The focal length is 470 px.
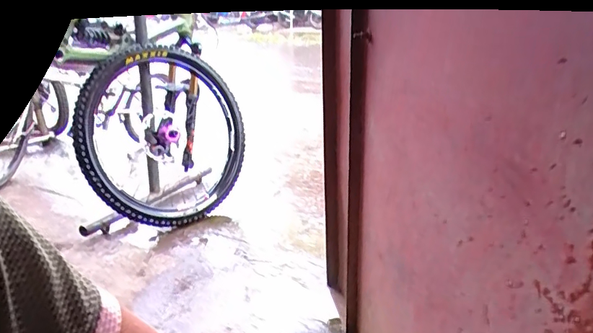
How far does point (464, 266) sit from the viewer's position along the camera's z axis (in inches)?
21.25

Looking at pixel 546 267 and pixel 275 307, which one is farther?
pixel 275 307

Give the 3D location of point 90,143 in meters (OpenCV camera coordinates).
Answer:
(-0.673, -0.074, 1.536)

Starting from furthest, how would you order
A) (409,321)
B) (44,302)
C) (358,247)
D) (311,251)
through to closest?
(311,251) > (358,247) > (409,321) > (44,302)

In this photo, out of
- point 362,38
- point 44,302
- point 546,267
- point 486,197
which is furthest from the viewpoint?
point 362,38

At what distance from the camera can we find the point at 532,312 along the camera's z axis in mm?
427

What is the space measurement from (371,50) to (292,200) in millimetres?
1241

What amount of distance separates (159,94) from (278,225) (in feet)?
2.58

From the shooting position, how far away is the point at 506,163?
44.4 centimetres

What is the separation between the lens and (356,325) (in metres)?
1.00

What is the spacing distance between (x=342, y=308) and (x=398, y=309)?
1.702 feet

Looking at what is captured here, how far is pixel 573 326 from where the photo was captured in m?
0.38

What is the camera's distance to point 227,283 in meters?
1.44

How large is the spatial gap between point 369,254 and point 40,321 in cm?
69.6

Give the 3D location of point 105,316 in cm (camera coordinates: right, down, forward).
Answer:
(-12.4, 9.8, 30.6)

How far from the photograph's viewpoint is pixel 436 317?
24.87 inches

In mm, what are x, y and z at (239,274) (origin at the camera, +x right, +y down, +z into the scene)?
(-178, 334, 1457)

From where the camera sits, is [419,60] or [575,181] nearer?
[575,181]

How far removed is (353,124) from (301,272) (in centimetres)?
68.8

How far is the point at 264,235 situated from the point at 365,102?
0.96m

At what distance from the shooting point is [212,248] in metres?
1.64

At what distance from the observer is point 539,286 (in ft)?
1.37

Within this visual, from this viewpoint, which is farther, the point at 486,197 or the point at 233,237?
the point at 233,237
